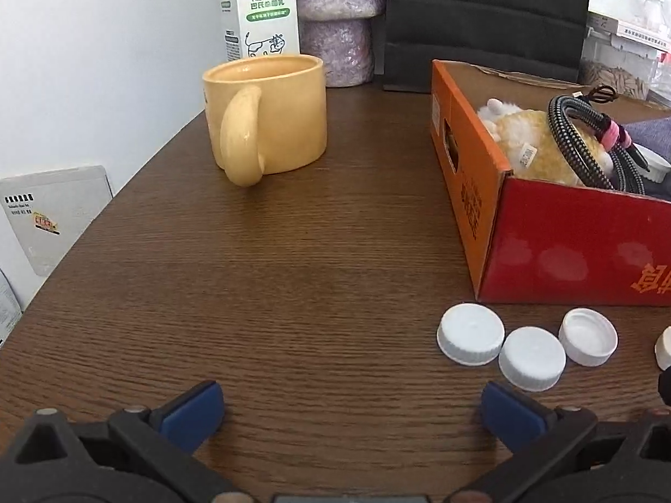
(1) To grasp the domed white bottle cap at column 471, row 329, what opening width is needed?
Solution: 1.1 inches.
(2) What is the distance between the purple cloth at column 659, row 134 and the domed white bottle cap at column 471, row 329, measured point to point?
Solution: 10.3 inches.
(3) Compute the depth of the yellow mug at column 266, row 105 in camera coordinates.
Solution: 10.0 inches.
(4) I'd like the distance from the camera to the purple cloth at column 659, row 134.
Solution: 9.9 inches.
